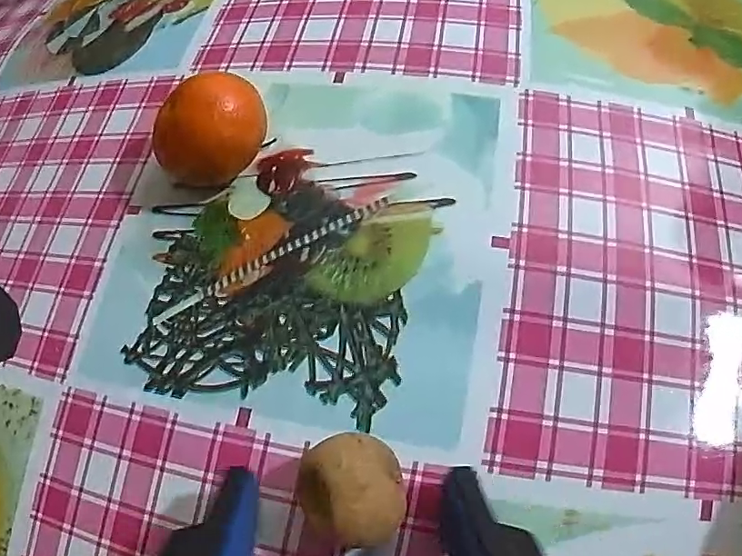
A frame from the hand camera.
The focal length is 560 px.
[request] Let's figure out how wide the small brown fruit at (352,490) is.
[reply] 2.4 cm
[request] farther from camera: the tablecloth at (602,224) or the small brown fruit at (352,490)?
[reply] The tablecloth
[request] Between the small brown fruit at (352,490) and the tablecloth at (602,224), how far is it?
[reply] 10.3 cm
